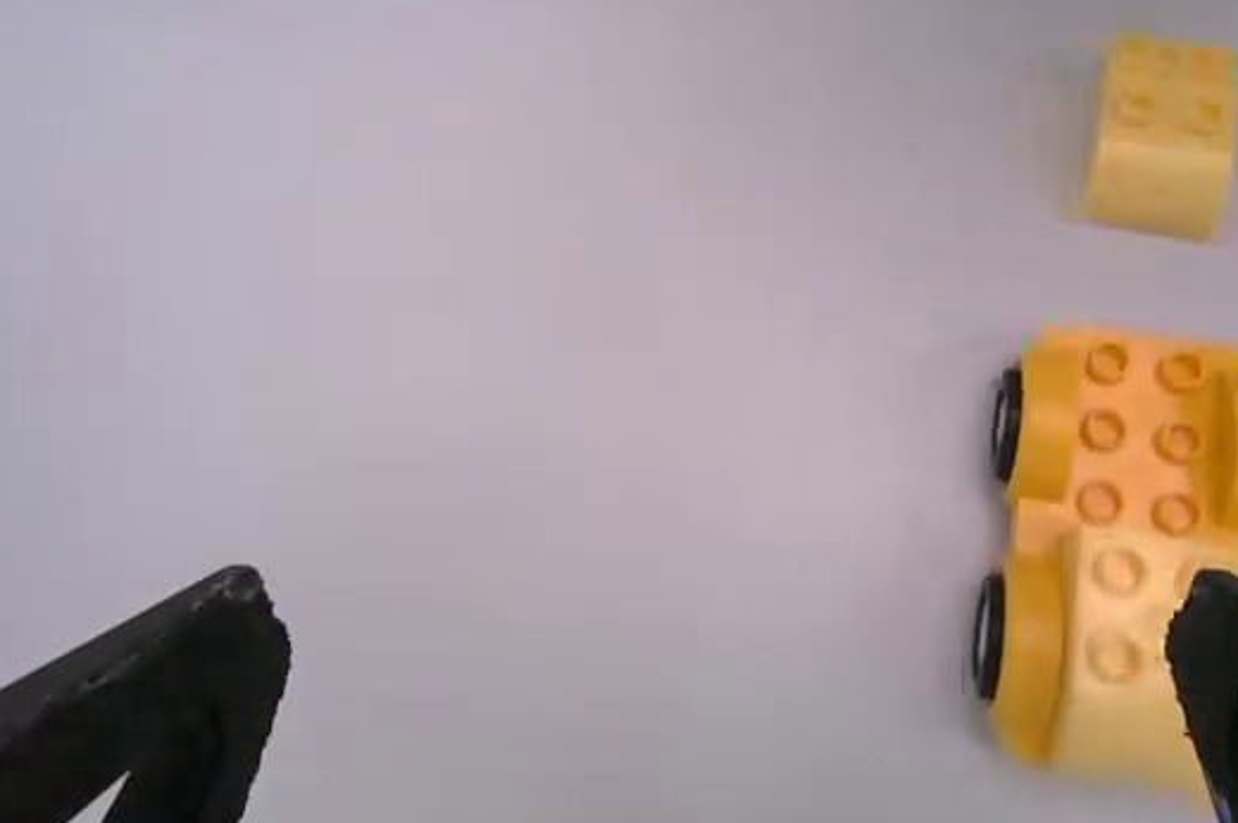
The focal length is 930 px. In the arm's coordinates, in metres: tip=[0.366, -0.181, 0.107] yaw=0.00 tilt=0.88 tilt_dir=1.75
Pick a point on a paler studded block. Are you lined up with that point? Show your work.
Paler studded block: at (1120, 619)
Going straight down, the gripper lands at: (846, 653)
Gap right in the image ~ 0.056 m
Gap up in the image ~ 0.004 m
Image right, in the arm's axes = (cos(yaw), sin(yaw)) = (cos(0.00), sin(0.00)) = (1.000, 0.000)
Image up, in the arm's axes = (-sin(yaw), cos(yaw)) = (0.000, 1.000)
Move = gap right * image right + gap up * image up = 0.056 * (1.000, 0.000) + 0.004 * (0.000, 1.000) = (0.056, 0.004) m
Goal = tip + move = (0.366, -0.181) + (0.056, 0.004) = (0.422, -0.177) m
Distance to move = sqrt(0.056**2 + 0.004**2) = 0.056 m
Lined up (within 0.02 m)? 0.056 >= 0.02, so no
